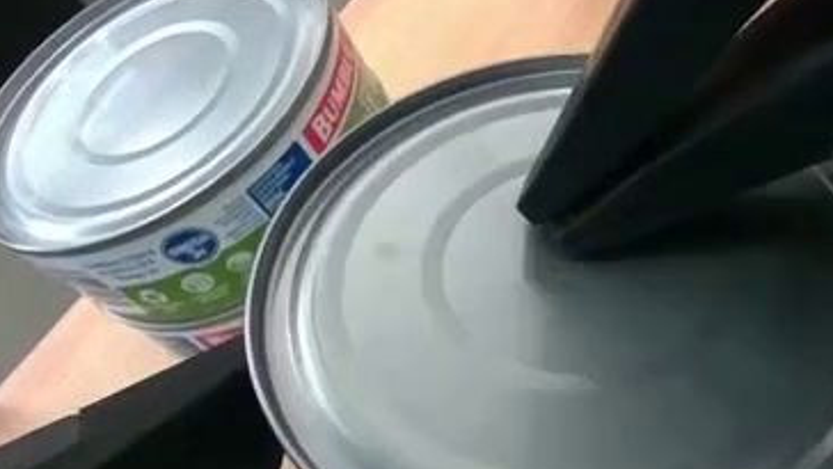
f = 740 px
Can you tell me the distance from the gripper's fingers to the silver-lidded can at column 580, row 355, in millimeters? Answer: 19 mm
